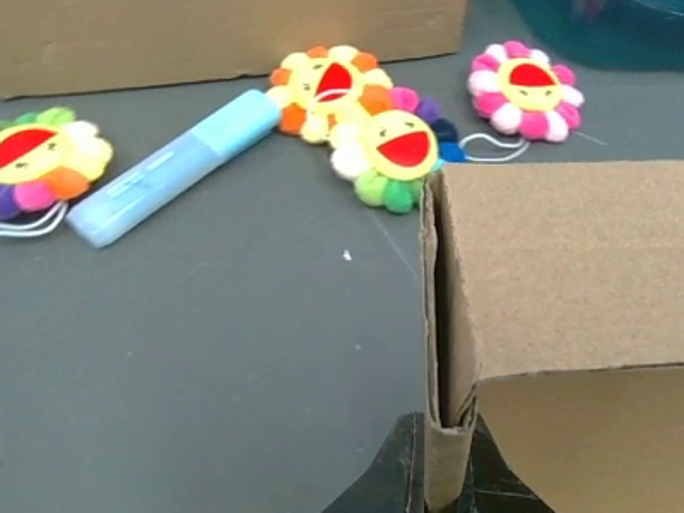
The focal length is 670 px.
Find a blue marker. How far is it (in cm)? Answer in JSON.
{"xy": [106, 214], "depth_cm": 29.8}
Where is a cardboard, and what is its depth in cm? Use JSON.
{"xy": [106, 16], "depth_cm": 32.4}
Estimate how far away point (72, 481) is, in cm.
24.9
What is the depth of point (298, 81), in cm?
35.8
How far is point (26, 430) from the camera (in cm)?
25.6
